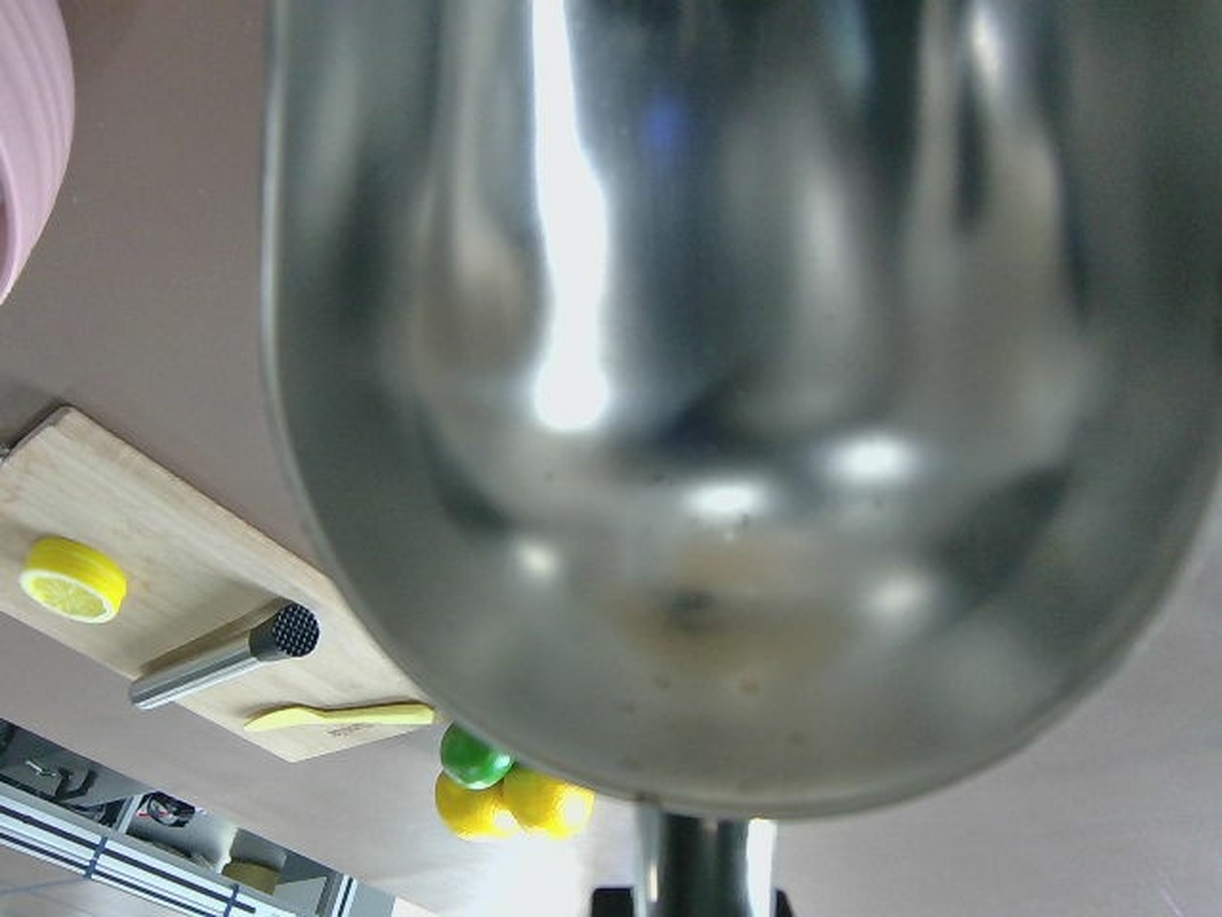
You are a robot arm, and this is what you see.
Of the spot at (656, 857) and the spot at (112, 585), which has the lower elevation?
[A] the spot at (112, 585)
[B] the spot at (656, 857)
A
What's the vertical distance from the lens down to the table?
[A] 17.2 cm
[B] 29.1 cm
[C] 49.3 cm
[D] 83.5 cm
B
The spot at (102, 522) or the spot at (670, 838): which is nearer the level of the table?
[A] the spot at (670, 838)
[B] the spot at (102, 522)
B
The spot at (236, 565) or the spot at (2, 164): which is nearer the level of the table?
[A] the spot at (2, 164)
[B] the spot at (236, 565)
B
